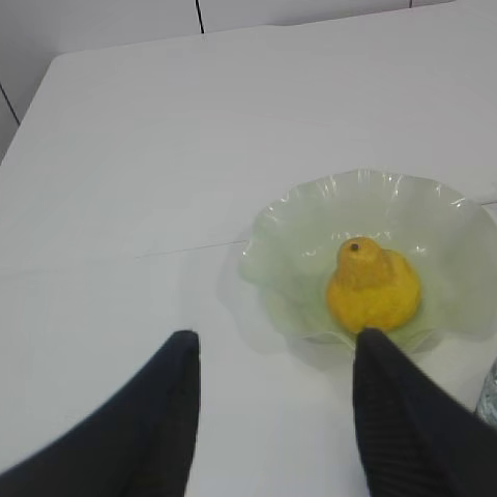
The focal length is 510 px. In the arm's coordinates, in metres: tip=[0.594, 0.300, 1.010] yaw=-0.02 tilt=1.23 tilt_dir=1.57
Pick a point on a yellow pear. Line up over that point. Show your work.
Yellow pear: at (373, 292)
Going straight down, the gripper lands: below the image
Error right in the image ≈ 0.065 m
Error up in the image ≈ 0.190 m
Image right, in the arm's axes = (cos(yaw), sin(yaw)) = (cos(-0.02), sin(-0.02)) = (1.000, -0.020)
Image up, in the arm's axes = (-sin(yaw), cos(yaw)) = (0.020, 1.000)
Move = error right × image right + error up × image up = 0.065 × (1.000, -0.020) + 0.190 × (0.020, 1.000) = (0.069, 0.189) m
Goal = tip + move = (0.594, 0.300) + (0.069, 0.189) = (0.663, 0.489) m
Length of the move = √(0.069² + 0.189²) = 0.201 m
Lined up already (within 0.02 m)? 0.201 ≥ 0.02, so no
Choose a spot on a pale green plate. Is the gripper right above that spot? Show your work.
Pale green plate: at (465, 261)
Going straight down, the gripper lands: below the image
Error right in the image ≈ 0.153 m
Error up in the image ≈ 0.245 m
Image right, in the arm's axes = (cos(yaw), sin(yaw)) = (cos(-0.02), sin(-0.02)) = (1.000, -0.020)
Image up, in the arm's axes = (-sin(yaw), cos(yaw)) = (0.020, 1.000)
Move = error right × image right + error up × image up = 0.153 × (1.000, -0.020) + 0.245 × (0.020, 1.000) = (0.158, 0.242) m
Goal = tip + move = (0.594, 0.300) + (0.158, 0.242) = (0.752, 0.542) m
Length of the move = √(0.158² + 0.242²) = 0.289 m
Lined up (within 0.02 m)? 0.289 ≥ 0.02, so no
